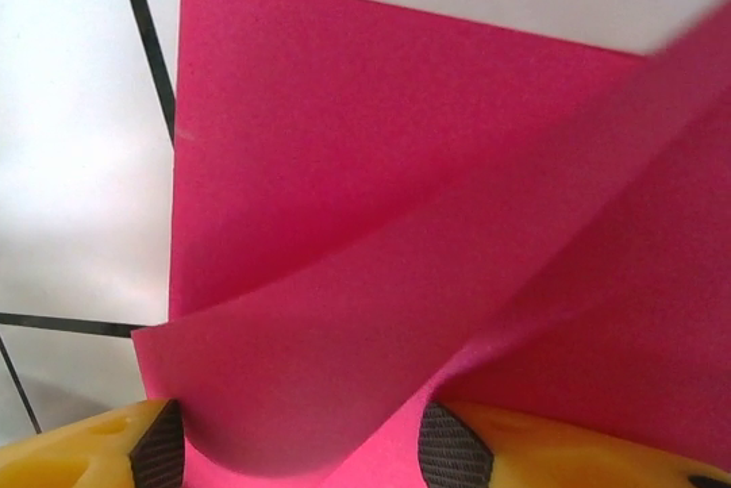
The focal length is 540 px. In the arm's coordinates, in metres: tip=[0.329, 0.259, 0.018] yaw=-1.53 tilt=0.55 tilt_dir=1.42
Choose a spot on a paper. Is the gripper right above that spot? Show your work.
Paper: at (380, 344)
Going straight down, the gripper lands at: (313, 419)
Error right in the picture ≈ 0.011 m
Error up in the picture ≈ 0.019 m
Picture right, in the arm's axes = (cos(yaw), sin(yaw)) = (cos(-1.53), sin(-1.53)) = (0.041, -0.999)
Picture up, in the arm's axes = (-sin(yaw), cos(yaw)) = (0.999, 0.041)
Move = error right × picture right + error up × picture up = 0.011 × (0.041, -0.999) + 0.019 × (0.999, 0.041) = (0.019, -0.010) m
Goal = tip + move = (0.329, 0.259) + (0.019, -0.010) = (0.348, 0.249) m
Distance to move = √(0.019² + (-0.010)²) = 0.021 m
Lined up (within 0.02 m)? 0.021 ≥ 0.02, so no
